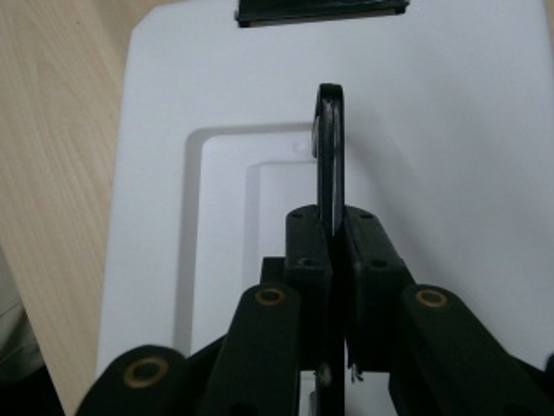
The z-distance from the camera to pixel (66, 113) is 9.4 in.
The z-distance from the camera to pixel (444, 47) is 5.4 in.
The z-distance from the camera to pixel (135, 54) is 6.6 in.
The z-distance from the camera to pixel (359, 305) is 2.9 in.
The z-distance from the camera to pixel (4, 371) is 13.7 in.
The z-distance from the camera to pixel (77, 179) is 9.1 in.
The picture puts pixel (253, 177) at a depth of 5.9 in.
